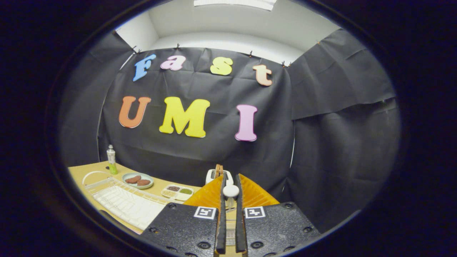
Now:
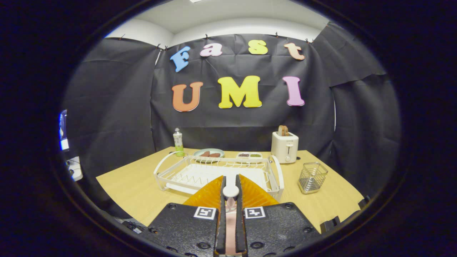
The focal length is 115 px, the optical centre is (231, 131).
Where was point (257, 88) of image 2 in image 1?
[204, 116]
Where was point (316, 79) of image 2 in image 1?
[279, 109]
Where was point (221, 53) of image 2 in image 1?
[180, 68]
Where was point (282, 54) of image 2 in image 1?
[247, 77]
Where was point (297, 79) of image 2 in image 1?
[254, 109]
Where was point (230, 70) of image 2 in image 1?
[182, 89]
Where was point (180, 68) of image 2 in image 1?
[137, 77]
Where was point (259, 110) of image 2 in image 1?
[201, 141]
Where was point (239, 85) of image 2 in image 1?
[185, 109]
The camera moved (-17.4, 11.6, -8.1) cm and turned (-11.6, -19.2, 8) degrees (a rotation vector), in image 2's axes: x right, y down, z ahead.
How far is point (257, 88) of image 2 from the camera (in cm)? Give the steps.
Same point in image 1: (204, 116)
Lens distortion: too large to triangulate
Estimated depth ≈ 87.1 cm
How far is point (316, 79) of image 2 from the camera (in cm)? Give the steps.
Same point in image 1: (279, 109)
Lens distortion: too large to triangulate
Estimated depth ≈ 74.2 cm
